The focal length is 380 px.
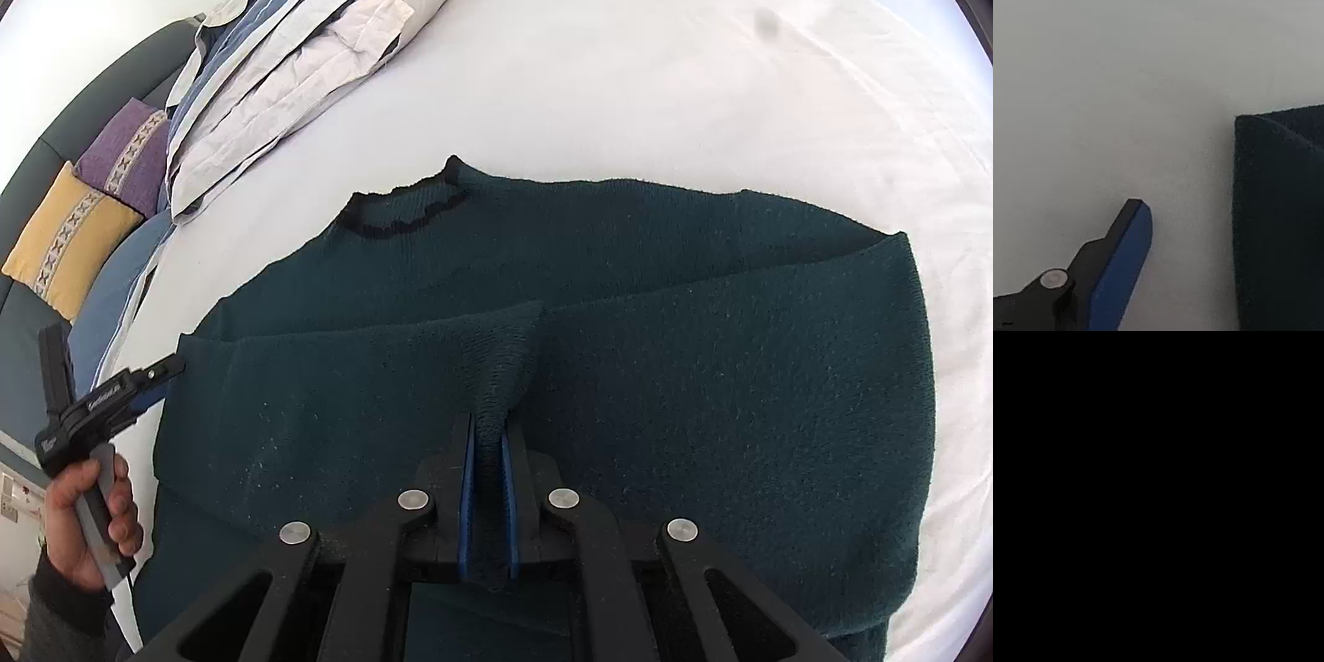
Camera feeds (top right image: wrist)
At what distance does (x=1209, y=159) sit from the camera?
0.465 feet

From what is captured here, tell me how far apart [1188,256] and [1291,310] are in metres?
0.04

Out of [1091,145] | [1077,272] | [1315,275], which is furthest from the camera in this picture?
[1091,145]

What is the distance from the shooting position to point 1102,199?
0.13 metres

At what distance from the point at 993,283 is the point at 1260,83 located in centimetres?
13.4

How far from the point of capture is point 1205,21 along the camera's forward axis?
0.557 feet

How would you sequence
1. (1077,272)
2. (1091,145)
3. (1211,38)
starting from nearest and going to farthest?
(1077,272) → (1091,145) → (1211,38)

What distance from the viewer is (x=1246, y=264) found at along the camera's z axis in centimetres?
11.9

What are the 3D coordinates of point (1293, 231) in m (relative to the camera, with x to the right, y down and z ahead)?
(0.044, 0.023, 0.121)

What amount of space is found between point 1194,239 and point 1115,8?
0.365 ft

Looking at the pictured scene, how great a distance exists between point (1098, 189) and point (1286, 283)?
7.1cm

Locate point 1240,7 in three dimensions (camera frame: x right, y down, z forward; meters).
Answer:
(0.040, -0.080, 0.176)

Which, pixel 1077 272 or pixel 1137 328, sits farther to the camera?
pixel 1137 328

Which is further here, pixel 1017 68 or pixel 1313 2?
pixel 1313 2

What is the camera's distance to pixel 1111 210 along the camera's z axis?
13.1 cm

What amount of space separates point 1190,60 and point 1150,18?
1.20 inches

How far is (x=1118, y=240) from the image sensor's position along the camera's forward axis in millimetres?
100

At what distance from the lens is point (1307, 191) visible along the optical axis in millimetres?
124

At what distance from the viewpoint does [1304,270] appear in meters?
0.12

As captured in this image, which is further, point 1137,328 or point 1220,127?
point 1220,127

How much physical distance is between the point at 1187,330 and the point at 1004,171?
0.08 metres

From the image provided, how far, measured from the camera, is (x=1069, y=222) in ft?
0.42

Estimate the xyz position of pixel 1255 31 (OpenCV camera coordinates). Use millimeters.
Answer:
(46, -65, 170)
